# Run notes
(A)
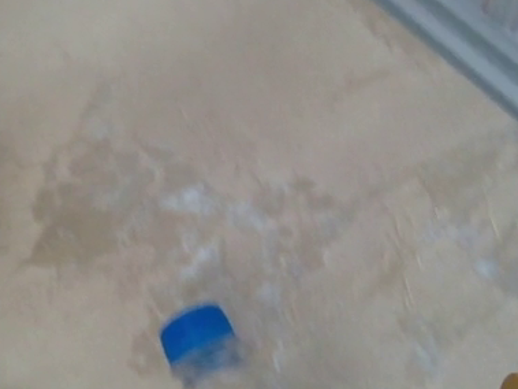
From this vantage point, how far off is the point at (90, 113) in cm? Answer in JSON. {"result_cm": 31.5}
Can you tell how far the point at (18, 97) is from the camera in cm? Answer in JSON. {"result_cm": 32.9}
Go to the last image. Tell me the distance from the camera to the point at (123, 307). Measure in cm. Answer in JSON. {"result_cm": 26.4}
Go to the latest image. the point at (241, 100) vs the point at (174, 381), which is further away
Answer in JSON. {"result": "point at (241, 100)"}
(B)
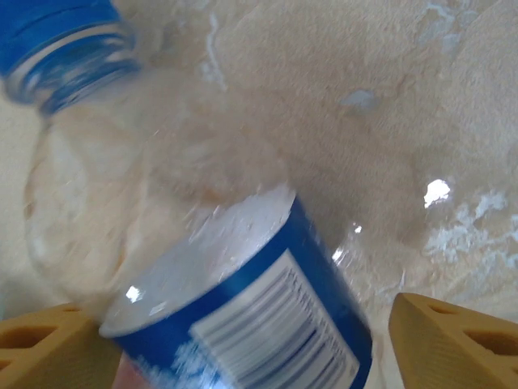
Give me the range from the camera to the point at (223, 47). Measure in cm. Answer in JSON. {"result_cm": 9.2}
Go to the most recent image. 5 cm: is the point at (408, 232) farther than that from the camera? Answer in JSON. {"result": true}
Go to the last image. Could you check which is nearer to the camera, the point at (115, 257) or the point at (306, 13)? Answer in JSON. {"result": "point at (115, 257)"}
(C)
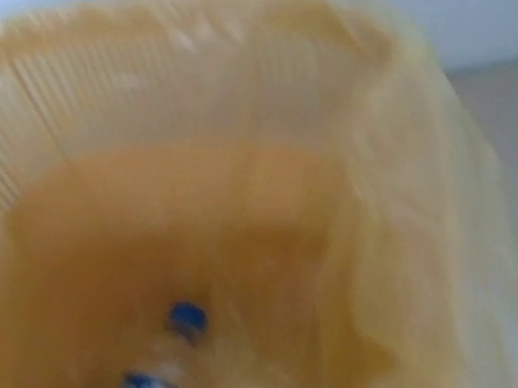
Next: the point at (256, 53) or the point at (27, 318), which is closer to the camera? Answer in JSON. {"result": "point at (256, 53)"}
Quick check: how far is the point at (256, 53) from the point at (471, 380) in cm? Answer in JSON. {"result_cm": 19.2}
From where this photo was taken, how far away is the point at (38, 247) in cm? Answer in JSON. {"result_cm": 40.5}
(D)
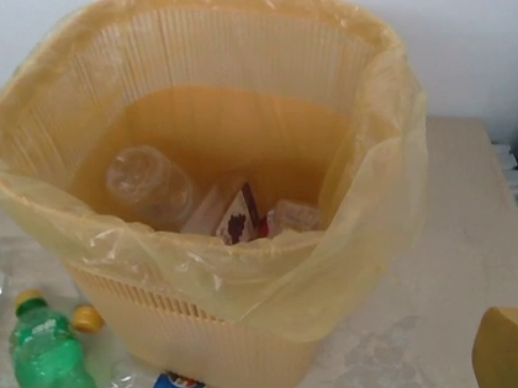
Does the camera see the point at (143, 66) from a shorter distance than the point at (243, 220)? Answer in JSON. {"result": true}
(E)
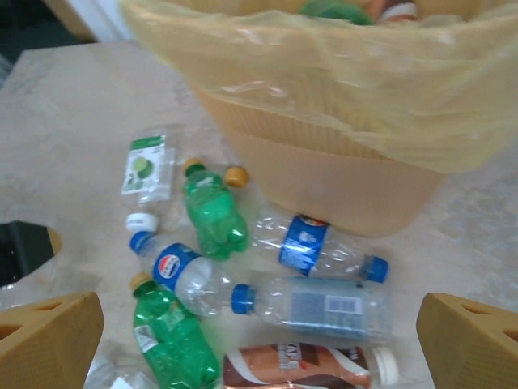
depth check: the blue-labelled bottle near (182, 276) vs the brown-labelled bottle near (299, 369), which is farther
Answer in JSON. {"result": "blue-labelled bottle"}
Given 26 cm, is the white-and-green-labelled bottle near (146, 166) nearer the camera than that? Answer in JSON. {"result": false}
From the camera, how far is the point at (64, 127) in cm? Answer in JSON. {"result_cm": 60.1}
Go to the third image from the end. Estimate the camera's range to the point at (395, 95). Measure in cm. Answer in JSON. {"result_cm": 26.5}
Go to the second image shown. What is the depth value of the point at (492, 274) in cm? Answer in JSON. {"result_cm": 10.7}
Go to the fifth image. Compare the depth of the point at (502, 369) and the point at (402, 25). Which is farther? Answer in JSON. {"result": "point at (402, 25)"}
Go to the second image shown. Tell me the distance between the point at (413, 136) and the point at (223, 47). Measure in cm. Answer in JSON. {"result_cm": 6.1}
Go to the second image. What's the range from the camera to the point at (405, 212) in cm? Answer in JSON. {"result_cm": 10.3}
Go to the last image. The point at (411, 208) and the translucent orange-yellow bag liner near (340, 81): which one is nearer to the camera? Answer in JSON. {"result": "translucent orange-yellow bag liner near (340, 81)"}
